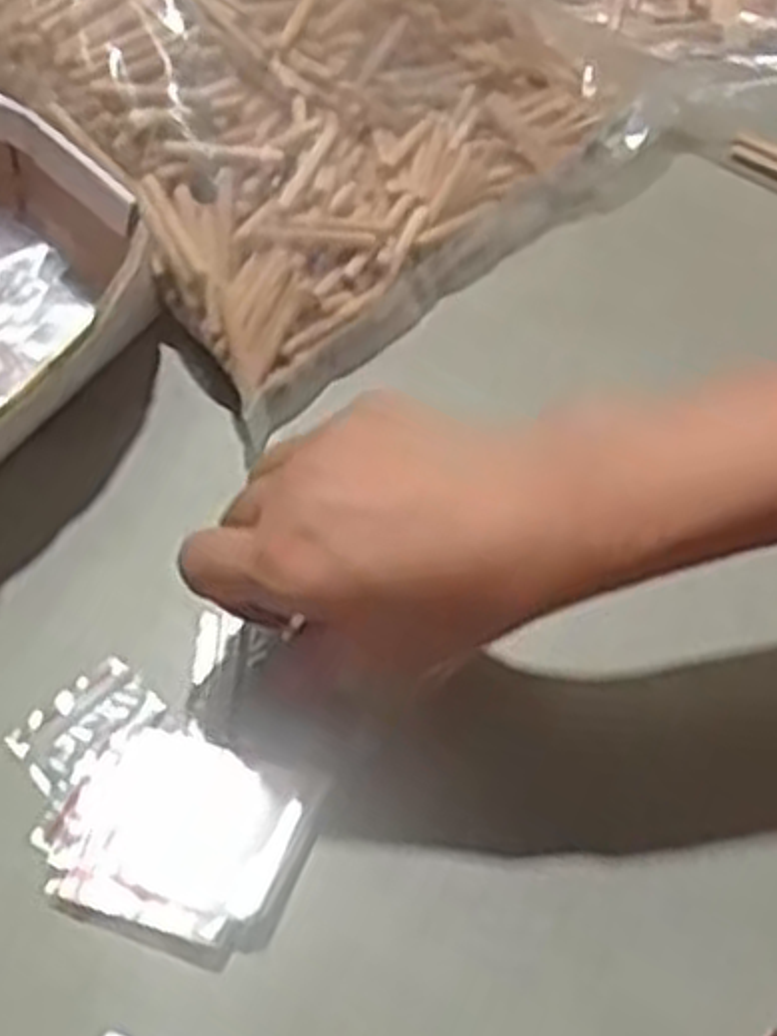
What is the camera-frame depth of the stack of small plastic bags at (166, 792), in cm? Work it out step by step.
Edge pixels: (8, 737), (287, 897)
Actual size across the view ~ 10.8 cm
Apparent size = sqrt((287 - 8)**2 + (897 - 737)**2) = 322 px
Focal length ~ 1340 px
Depth = focal length * actual size / apparent size = 1340 * 10.8 / 322 = 44.9 cm
